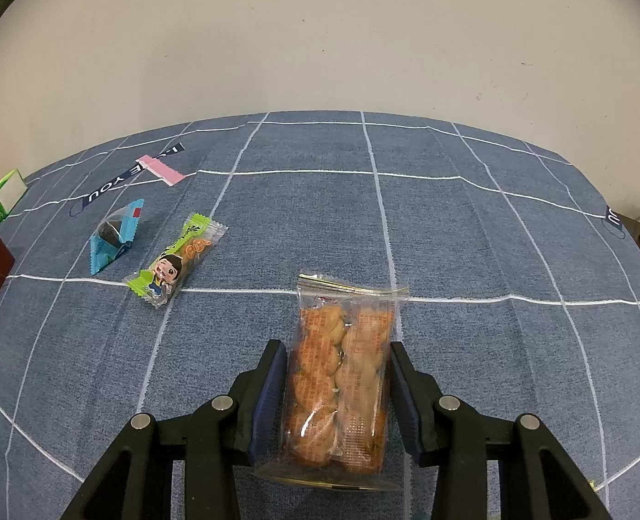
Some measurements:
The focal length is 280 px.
* **3D dist the surface at <216, 291> to the surface at <194, 59>:** 14in.
* **line length the surface at <396, 122> to the surface at <439, 93>:** 3in.
* **nearer of the surface at <433, 318> and the surface at <439, 93>:** The surface at <433, 318>.
* **lens-to-surface at <216, 291> distance:** 6in.
* **deeper of the surface at <396, 122> and the surface at <502, 191>:** The surface at <396, 122>.
* **the surface at <502, 191> to the surface at <364, 481> dist:** 10in.
* **the surface at <364, 481> camera depth:** 3in.
